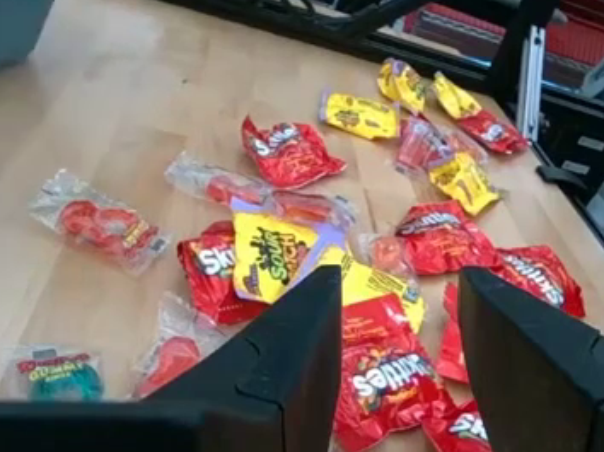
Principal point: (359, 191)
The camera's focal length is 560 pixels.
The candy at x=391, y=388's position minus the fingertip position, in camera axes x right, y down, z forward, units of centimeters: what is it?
(0.5, 7.5, 15.6)
